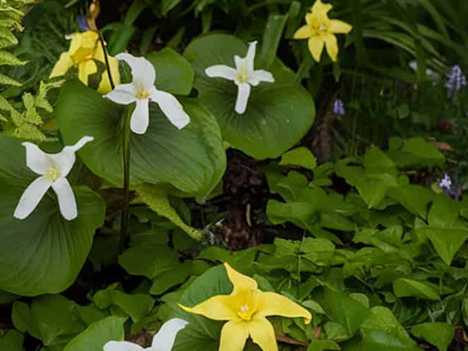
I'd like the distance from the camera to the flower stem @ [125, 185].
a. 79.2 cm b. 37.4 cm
a.
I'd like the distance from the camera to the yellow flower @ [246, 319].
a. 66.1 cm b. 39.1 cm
a.
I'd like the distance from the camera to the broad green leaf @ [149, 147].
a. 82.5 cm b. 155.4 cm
a.
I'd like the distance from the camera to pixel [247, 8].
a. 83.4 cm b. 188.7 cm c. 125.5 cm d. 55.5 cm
c.
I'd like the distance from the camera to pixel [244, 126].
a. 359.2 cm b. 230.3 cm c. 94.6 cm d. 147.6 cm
c.
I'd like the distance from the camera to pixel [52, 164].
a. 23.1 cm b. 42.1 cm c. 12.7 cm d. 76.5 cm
d.
